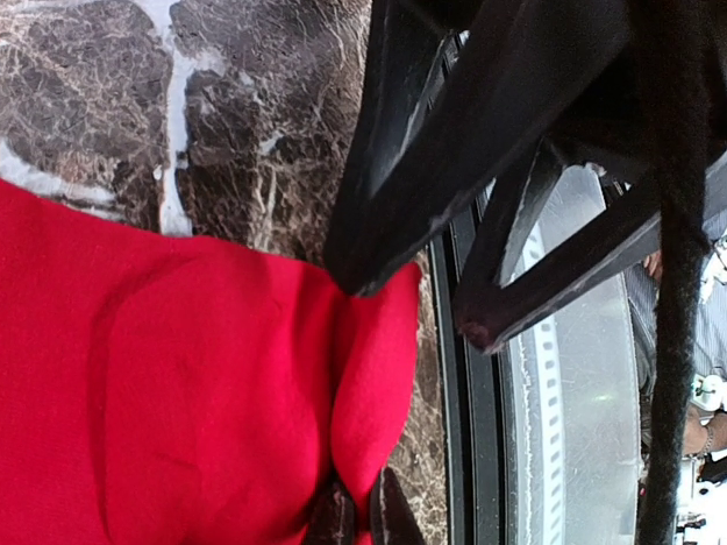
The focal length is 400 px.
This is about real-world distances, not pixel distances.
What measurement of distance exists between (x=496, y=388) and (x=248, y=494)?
126 mm

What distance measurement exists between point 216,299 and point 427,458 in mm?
90

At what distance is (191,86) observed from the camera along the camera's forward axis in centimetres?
9.2

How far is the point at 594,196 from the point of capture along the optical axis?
47.1 centimetres

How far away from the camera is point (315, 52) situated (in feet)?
0.429

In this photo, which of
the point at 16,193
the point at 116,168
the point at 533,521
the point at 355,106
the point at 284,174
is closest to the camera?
the point at 16,193

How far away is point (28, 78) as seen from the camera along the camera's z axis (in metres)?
0.060

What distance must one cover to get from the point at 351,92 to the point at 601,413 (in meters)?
0.319

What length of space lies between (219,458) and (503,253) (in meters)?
0.078

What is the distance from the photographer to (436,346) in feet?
0.463

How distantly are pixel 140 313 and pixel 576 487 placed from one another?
0.913 feet

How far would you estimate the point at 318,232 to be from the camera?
113mm

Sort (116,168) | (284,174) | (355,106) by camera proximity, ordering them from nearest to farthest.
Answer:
(116,168) < (284,174) < (355,106)

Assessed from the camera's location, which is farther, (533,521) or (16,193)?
(533,521)

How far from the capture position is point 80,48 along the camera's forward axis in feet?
0.228

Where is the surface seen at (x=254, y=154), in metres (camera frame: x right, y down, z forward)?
(-0.030, -0.032, 0.102)

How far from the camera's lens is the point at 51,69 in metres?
0.064

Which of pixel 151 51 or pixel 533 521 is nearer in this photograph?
pixel 151 51

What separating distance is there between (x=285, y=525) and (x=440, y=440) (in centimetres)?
7.1

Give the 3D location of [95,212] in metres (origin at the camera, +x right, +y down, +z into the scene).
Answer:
(-0.055, -0.012, 0.069)

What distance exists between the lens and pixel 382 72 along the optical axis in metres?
0.070

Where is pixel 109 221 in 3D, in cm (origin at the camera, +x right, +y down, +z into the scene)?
(-5.2, -1.0, 7.0)
